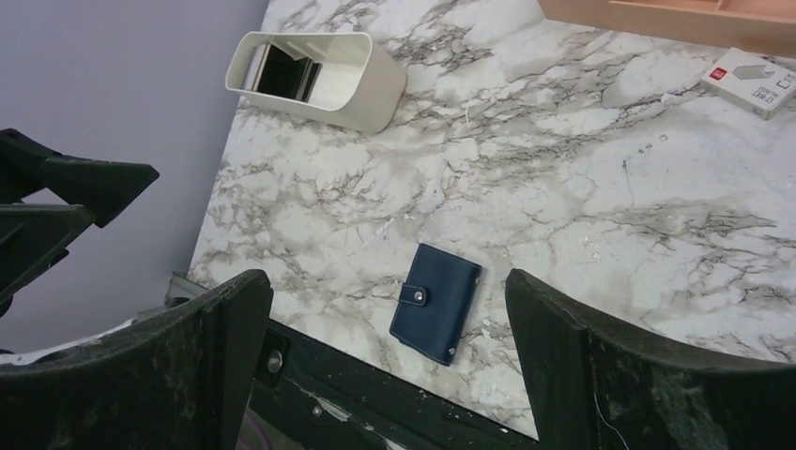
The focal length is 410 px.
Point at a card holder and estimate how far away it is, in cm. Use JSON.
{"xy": [437, 290], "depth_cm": 41.4}
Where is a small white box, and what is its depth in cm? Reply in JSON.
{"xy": [750, 82], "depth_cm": 29.7}
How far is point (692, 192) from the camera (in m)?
0.317
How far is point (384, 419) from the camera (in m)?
0.438
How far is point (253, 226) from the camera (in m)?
0.668
